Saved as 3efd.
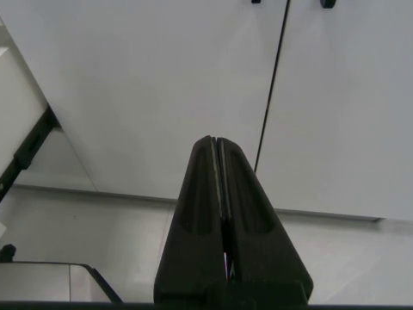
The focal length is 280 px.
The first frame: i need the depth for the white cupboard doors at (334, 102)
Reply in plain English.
Roughly 44.7 cm.
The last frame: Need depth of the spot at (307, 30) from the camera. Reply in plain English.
36.4 cm.
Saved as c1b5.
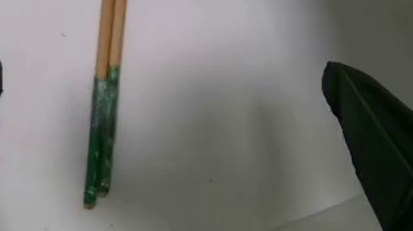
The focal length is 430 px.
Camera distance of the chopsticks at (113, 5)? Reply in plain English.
24.5 cm.
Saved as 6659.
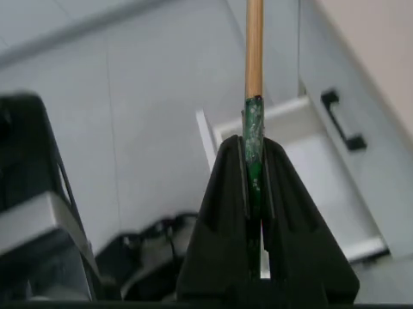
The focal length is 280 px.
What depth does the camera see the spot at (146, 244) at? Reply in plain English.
I'd say 85.8 cm.
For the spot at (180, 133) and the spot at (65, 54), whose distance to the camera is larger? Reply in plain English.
The farther one is the spot at (65, 54).
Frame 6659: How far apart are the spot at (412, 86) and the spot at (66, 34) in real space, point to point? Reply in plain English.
I'd say 197.1 cm.
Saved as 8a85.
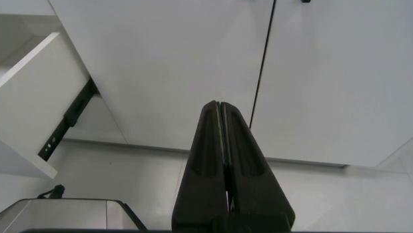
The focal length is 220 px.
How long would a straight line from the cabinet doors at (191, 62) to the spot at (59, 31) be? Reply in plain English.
~27.8 cm
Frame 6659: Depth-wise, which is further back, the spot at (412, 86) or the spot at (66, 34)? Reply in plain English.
The spot at (66, 34) is further away.
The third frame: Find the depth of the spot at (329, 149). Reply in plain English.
Approximately 67.3 cm.
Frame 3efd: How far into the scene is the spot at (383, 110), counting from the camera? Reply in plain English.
Depth: 44.8 cm.
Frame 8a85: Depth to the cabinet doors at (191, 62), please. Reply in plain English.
It's 45.0 cm away.
